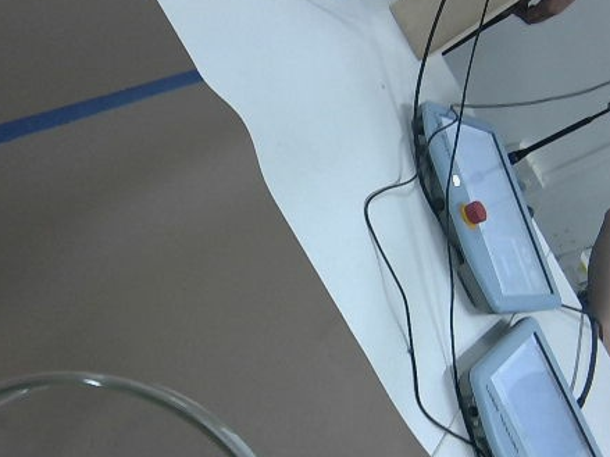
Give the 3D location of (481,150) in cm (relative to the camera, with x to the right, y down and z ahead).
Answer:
(25.4, -11.2, 96.5)

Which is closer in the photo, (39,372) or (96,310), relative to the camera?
(39,372)

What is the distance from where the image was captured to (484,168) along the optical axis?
948 millimetres

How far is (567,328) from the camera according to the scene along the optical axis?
103.4 cm

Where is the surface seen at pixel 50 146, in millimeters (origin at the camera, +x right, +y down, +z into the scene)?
(-138, -45, 344)

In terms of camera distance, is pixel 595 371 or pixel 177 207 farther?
pixel 595 371

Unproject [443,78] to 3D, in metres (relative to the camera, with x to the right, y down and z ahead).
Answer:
(0.217, -0.235, 1.048)

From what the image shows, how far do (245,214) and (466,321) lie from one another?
46.2 cm

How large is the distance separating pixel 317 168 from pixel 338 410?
0.342 m

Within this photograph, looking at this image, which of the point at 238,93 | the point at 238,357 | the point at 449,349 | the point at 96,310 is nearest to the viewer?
the point at 96,310

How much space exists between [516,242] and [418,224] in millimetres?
188

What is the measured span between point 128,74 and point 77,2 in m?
0.054

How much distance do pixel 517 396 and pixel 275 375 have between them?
1.528 feet

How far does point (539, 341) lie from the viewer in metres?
0.856

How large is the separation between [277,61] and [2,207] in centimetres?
47.6

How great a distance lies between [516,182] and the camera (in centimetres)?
101.3

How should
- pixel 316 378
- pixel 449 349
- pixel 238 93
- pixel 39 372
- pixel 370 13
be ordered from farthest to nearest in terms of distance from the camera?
pixel 370 13
pixel 449 349
pixel 238 93
pixel 316 378
pixel 39 372

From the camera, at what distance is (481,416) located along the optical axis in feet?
2.325

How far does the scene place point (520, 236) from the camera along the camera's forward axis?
94.5cm

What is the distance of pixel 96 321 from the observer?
1.057 feet

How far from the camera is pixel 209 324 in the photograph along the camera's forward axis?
375mm

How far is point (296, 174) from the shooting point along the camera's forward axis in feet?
2.228

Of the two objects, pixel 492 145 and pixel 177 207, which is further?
pixel 492 145
